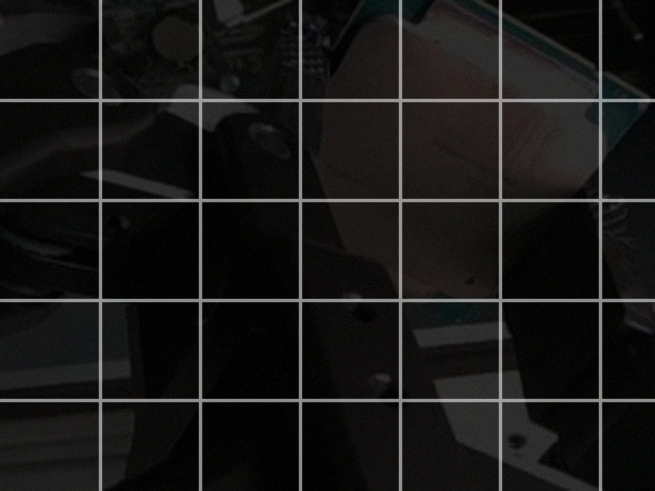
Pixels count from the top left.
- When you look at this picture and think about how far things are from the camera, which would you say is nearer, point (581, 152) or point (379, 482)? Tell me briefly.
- Point (379, 482), I think.
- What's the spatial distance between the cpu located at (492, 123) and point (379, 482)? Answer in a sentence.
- I get 78 mm.
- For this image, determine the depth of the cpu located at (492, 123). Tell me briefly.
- Around 136 mm.
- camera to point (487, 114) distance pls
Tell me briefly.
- 135 mm or so.
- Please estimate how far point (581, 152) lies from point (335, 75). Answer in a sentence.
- The distance is about 38 mm.
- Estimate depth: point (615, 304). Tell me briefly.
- Approximately 130 mm.
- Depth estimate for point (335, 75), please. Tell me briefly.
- Looks like 138 mm.
